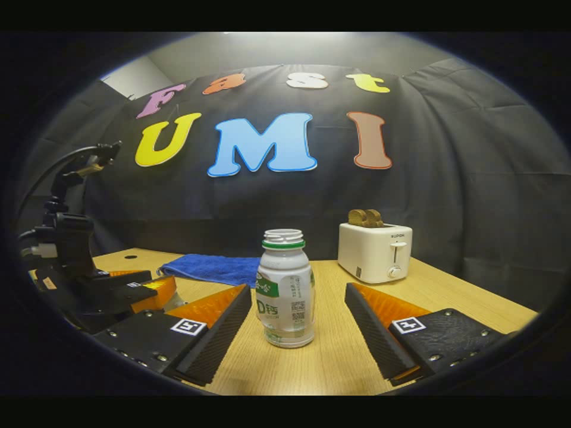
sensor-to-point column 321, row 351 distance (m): 0.14
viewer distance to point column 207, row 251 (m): 0.59
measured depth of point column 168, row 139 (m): 0.58
